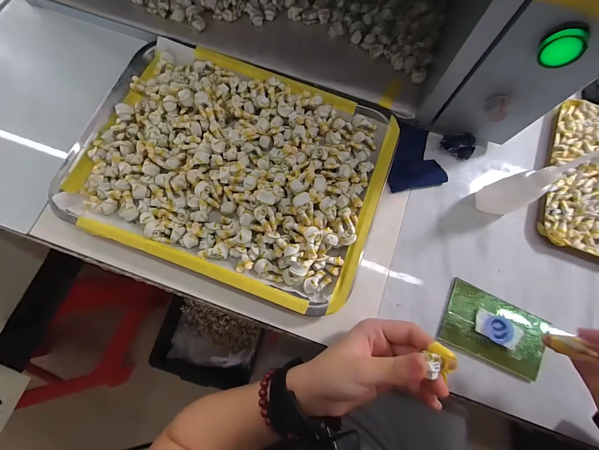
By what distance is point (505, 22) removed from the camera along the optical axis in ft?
0.68

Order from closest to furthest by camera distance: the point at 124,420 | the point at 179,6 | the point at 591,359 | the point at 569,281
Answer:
the point at 591,359, the point at 569,281, the point at 179,6, the point at 124,420

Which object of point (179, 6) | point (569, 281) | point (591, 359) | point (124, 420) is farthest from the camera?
point (124, 420)

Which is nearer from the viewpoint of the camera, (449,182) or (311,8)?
(449,182)

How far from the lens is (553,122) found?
0.33m

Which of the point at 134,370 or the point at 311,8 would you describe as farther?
the point at 134,370

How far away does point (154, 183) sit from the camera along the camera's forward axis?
0.30 m

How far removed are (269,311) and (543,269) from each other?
1.018ft

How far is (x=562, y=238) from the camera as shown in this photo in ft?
0.96

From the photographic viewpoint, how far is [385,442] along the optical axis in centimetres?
38.3

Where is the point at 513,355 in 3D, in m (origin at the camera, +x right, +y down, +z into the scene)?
(0.220, 0.134, 0.272)

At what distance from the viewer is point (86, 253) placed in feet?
1.00

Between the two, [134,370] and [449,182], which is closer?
[449,182]

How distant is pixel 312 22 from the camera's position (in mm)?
359

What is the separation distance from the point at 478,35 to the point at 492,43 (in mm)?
16

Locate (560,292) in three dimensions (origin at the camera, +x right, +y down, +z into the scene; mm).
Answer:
(288, 75, 292)

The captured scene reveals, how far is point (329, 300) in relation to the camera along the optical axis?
269mm

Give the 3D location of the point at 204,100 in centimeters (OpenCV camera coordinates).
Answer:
(-11.3, -14.8, 31.5)

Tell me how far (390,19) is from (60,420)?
1.26 meters

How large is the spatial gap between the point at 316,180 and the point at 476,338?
0.23 m

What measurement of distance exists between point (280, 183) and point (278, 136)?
70mm

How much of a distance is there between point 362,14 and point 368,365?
414mm

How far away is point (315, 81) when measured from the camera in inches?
13.12
